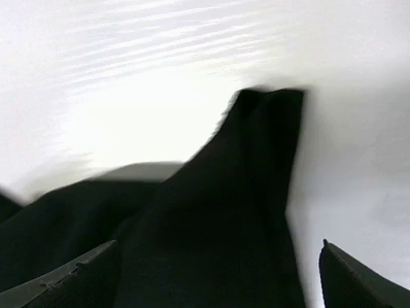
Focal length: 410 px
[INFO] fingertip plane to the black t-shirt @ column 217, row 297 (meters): 0.013
